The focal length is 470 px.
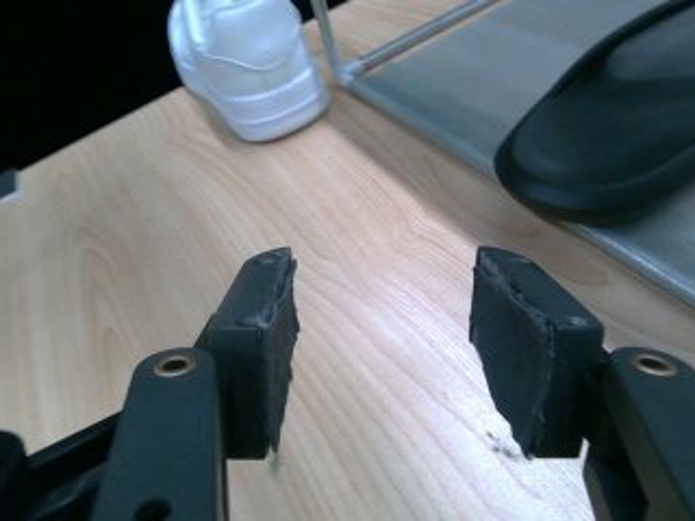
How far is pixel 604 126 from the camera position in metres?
0.24

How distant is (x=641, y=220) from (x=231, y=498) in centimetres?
23.2

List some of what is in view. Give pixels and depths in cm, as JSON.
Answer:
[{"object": "slipper", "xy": [646, 98], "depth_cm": 24.9}]

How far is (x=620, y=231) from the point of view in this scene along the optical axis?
0.23 metres

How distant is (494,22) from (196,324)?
1.132ft

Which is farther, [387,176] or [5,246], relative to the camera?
[5,246]

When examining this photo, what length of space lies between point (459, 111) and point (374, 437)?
0.23 meters

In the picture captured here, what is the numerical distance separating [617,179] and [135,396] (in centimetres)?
21.9

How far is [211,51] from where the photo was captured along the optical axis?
328 mm

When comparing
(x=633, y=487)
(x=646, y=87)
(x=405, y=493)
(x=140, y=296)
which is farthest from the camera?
(x=140, y=296)

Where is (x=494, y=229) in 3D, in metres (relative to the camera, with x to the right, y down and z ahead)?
(0.080, -0.017, 0.259)

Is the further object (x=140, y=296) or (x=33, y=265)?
(x=33, y=265)

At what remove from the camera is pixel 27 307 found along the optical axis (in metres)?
0.31

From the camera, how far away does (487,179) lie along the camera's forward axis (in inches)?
11.24

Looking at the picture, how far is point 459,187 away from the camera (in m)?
0.29

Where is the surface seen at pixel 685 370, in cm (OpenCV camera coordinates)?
(4.8, 1.6, 6.7)

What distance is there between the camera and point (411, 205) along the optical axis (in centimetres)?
28.7

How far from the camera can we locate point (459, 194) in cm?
28.2
